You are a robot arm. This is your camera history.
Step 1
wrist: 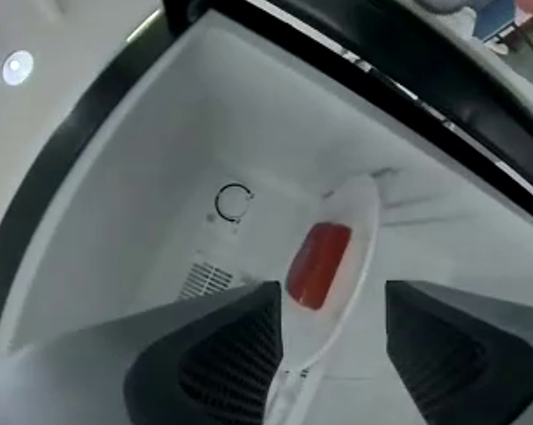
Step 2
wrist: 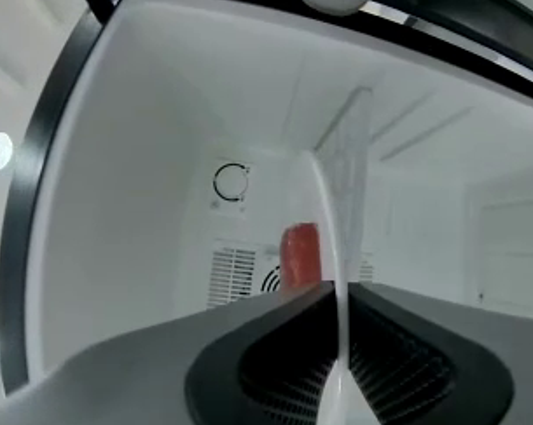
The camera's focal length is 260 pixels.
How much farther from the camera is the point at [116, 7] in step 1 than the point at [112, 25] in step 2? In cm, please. 377.3
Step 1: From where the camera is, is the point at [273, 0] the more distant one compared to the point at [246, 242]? nope
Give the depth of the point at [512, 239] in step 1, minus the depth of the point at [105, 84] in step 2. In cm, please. 4.3
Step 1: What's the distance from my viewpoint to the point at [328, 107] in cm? 14.2
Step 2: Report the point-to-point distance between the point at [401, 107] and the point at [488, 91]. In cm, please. 6.6
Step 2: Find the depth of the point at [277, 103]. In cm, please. 20.6
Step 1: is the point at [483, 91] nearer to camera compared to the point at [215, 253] yep
